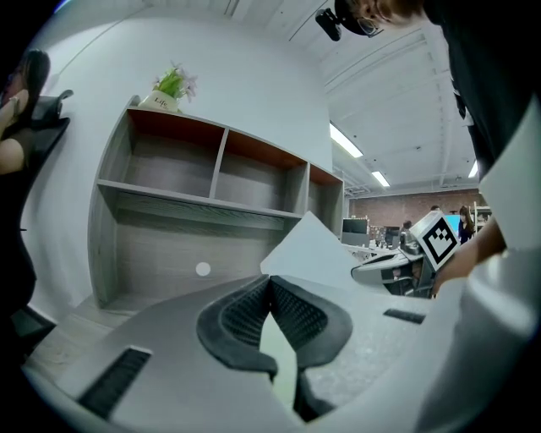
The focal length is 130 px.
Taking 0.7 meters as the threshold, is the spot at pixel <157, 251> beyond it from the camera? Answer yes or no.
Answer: no
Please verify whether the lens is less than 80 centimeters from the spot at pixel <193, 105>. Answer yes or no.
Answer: yes
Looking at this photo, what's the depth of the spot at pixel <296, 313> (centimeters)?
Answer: 6.9
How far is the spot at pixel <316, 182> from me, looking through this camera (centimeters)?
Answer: 65.6
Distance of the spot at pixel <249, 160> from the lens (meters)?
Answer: 0.490
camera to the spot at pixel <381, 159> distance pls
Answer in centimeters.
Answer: 277.8
